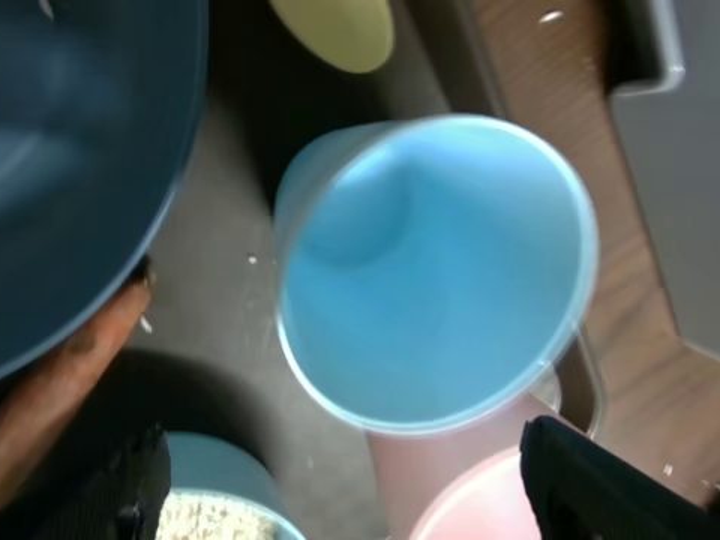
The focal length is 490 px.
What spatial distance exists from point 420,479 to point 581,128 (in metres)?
0.151

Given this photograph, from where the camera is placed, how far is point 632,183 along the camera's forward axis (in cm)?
22.0

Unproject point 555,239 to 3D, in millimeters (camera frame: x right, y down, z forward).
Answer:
(46, -7, 117)

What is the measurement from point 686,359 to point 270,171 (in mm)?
250

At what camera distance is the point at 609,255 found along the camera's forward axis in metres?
0.231

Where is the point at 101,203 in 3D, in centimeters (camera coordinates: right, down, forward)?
(-7.4, -1.9, 13.6)

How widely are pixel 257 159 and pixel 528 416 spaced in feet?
0.405

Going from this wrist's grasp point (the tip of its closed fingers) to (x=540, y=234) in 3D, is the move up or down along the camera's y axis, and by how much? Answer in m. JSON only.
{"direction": "up", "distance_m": 0.043}

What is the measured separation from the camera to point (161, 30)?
0.118 metres

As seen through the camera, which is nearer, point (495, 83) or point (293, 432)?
point (495, 83)

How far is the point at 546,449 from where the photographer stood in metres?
0.081

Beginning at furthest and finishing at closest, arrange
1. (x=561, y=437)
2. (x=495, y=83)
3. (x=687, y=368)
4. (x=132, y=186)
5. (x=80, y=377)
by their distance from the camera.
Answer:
(x=687, y=368)
(x=495, y=83)
(x=80, y=377)
(x=132, y=186)
(x=561, y=437)

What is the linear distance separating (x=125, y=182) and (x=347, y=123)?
7.9 cm

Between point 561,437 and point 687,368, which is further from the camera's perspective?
point 687,368

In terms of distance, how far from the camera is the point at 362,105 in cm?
17.3

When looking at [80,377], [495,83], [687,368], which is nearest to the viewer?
[80,377]

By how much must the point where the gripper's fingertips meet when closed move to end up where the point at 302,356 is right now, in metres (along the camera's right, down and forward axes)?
(-0.008, -0.015, 0.011)

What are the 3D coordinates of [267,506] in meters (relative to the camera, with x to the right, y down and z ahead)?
(-0.033, 0.084, 0.170)

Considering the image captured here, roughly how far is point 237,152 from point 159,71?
47 mm

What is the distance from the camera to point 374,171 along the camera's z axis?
177mm

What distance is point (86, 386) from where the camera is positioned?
0.530 feet

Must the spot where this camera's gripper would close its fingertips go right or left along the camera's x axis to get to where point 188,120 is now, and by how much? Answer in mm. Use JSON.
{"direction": "left", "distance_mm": 36}

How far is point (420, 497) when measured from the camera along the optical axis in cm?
14.4

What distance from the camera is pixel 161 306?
7.02 inches

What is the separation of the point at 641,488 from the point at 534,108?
163mm

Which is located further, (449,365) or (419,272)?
(419,272)

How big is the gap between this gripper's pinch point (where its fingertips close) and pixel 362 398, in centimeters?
2.5
